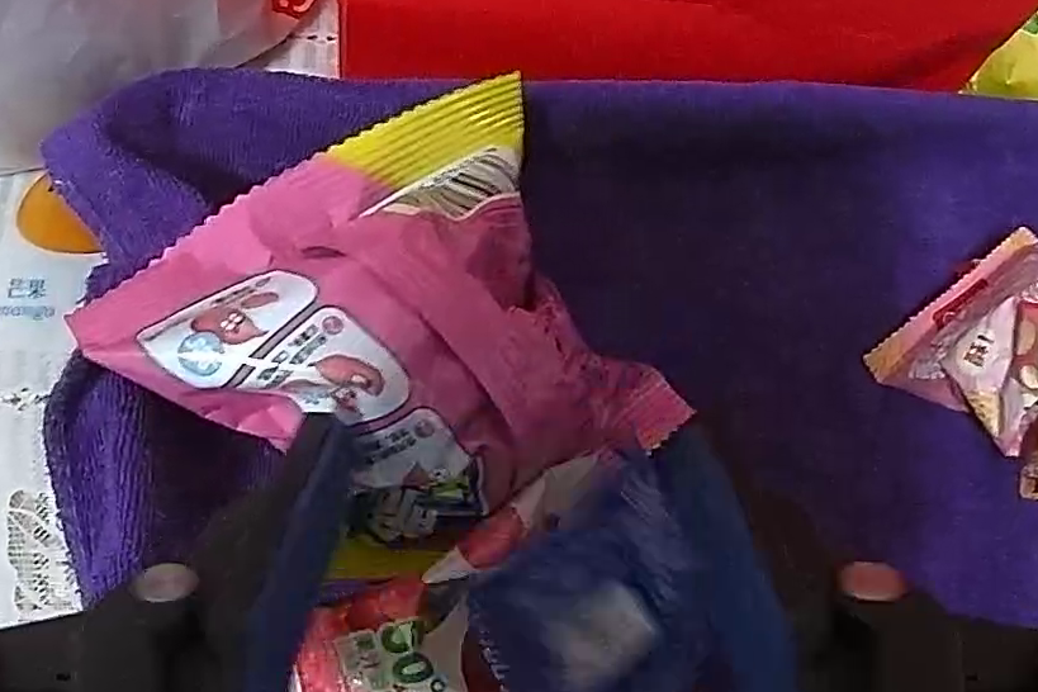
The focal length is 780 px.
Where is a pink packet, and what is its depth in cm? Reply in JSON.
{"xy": [371, 289], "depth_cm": 12.5}
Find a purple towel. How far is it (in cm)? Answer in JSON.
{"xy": [730, 237], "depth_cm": 22.5}
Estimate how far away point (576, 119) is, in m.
0.202
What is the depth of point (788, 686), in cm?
6.5
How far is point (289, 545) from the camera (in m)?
0.083
